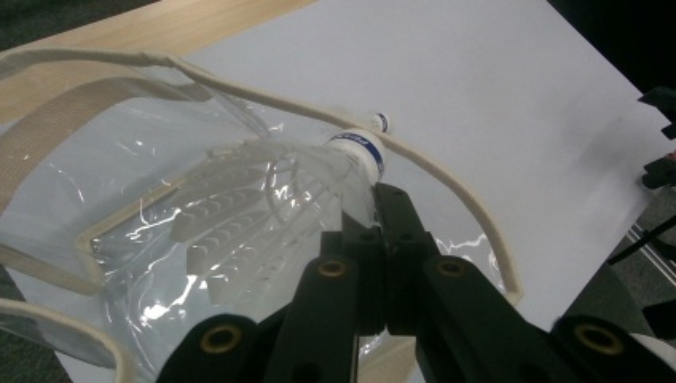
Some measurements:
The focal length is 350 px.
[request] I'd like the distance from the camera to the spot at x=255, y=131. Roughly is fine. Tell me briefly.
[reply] Measured from the camera, the spot at x=255, y=131 is 38 centimetres away.
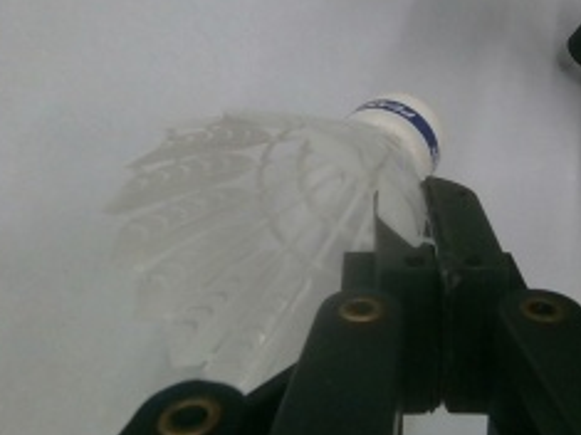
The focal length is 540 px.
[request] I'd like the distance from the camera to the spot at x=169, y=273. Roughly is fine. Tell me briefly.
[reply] Measured from the camera, the spot at x=169, y=273 is 13 centimetres away.
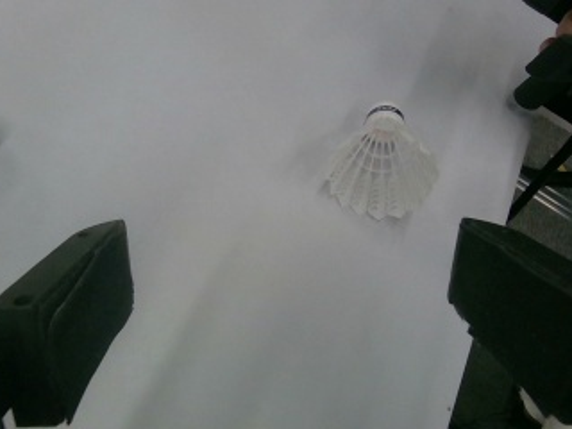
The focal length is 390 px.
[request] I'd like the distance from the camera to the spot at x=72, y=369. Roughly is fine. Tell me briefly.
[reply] Measured from the camera, the spot at x=72, y=369 is 6 centimetres away.
